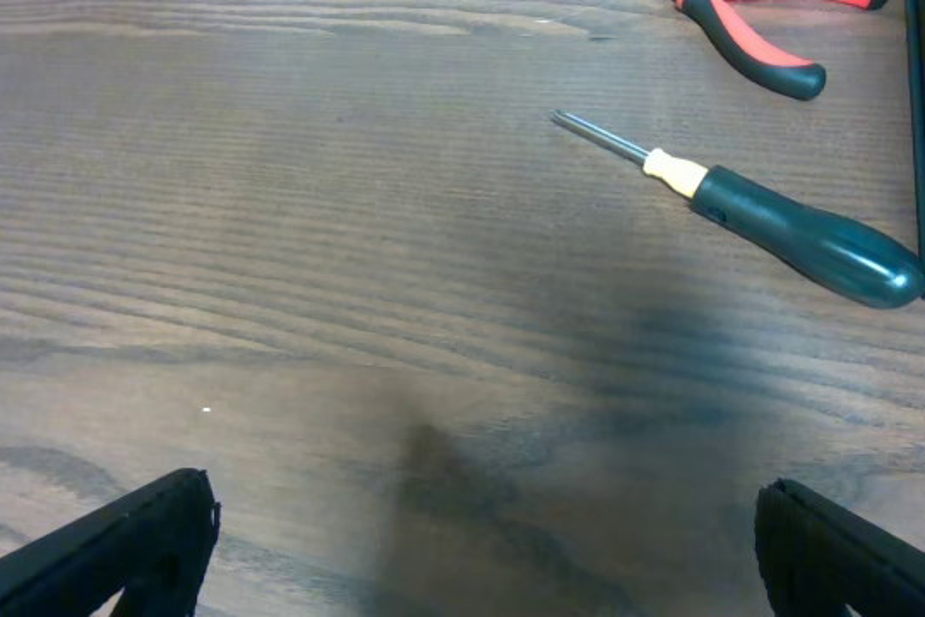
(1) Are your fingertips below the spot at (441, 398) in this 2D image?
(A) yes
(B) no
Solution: A
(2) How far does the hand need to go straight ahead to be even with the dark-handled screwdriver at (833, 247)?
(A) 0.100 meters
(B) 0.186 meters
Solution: A
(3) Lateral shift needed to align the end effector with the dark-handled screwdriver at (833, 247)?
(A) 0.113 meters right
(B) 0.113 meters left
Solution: A
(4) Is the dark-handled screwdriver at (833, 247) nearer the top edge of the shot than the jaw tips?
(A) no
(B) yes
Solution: B
